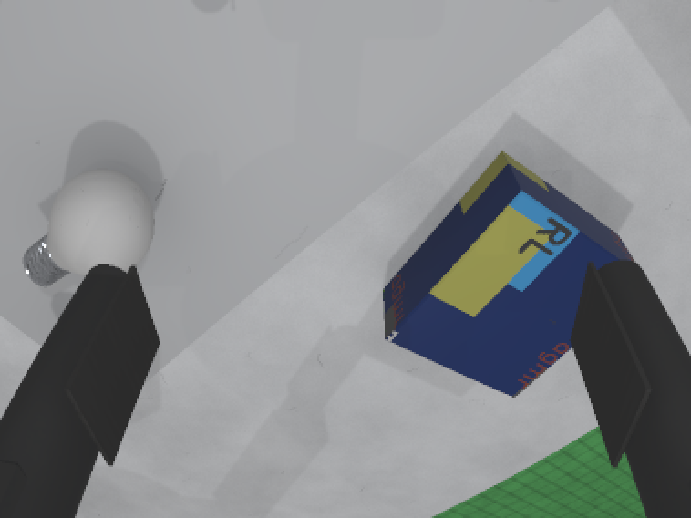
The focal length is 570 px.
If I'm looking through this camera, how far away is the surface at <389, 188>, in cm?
20.2 cm

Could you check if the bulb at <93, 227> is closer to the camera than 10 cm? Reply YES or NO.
NO

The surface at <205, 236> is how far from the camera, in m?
0.213 m

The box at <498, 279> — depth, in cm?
18.6 cm

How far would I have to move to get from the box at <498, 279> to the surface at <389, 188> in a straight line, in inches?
2.0 in

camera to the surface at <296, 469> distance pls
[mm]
306 mm

